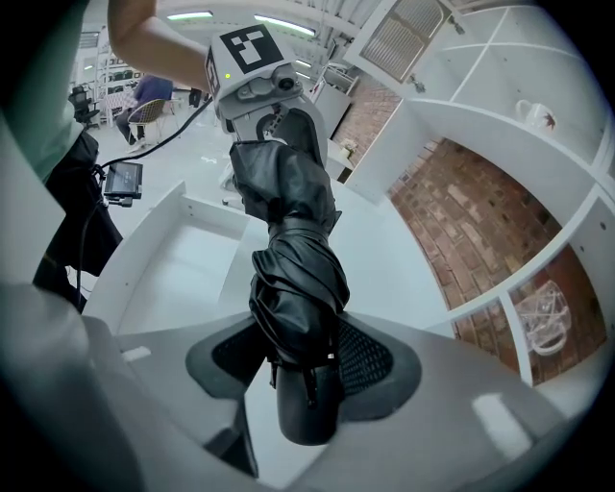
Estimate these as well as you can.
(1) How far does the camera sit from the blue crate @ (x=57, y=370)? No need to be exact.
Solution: Not in the image.
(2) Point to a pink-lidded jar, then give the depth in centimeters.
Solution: Pink-lidded jar not visible.
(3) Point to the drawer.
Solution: (x=179, y=260)
